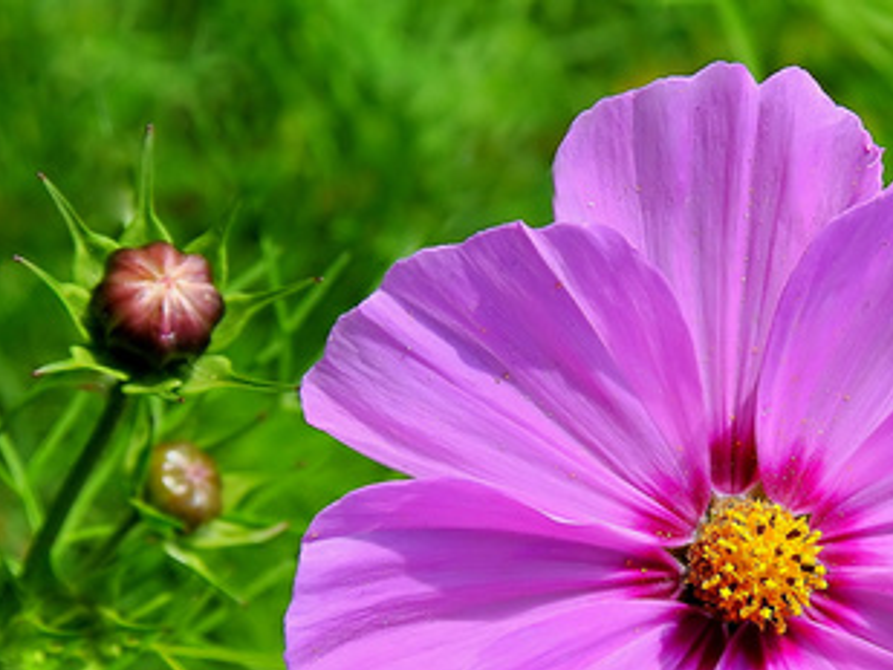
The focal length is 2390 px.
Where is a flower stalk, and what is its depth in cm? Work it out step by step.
Position in the image: (70, 492)
Endpoints: (24, 584), (122, 388)
Size in pixels = sqrt((122 - 24)^2 + (584 - 388)^2) = 219 px
Physical size: about 1.9 cm
Depth = focal length * physical size / size in pixels = 2390 * 1.9 / 219 = 20.7 cm
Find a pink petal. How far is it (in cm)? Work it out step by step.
Position in the image: (721, 209)
Endpoints: (709, 67), (741, 489)
Size in pixels = sqrt((741 - 709)^2 + (489 - 67)^2) = 423 px
Physical size: about 3.4 cm
Depth = focal length * physical size / size in pixels = 2390 * 3.4 / 423 = 19.2 cm
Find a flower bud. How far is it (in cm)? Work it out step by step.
Position in the image: (154, 307)
Endpoints: (91, 324), (215, 287)
Size in pixels = sqrt((215 - 91)^2 + (324 - 287)^2) = 129 px
Physical size: about 1.0 cm
Depth = focal length * physical size / size in pixels = 2390 * 1.0 / 129 = 18.5 cm
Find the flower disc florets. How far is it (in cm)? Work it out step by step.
Position in the image: (755, 564)
Endpoints: (692, 544), (825, 587)
Size in pixels = sqrt((825 - 692)^2 + (587 - 544)^2) = 140 px
Physical size: about 1.2 cm
Depth = focal length * physical size / size in pixels = 2390 * 1.2 / 140 = 20.5 cm
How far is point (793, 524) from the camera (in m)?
0.204
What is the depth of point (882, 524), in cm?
20.4
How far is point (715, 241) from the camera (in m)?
0.194
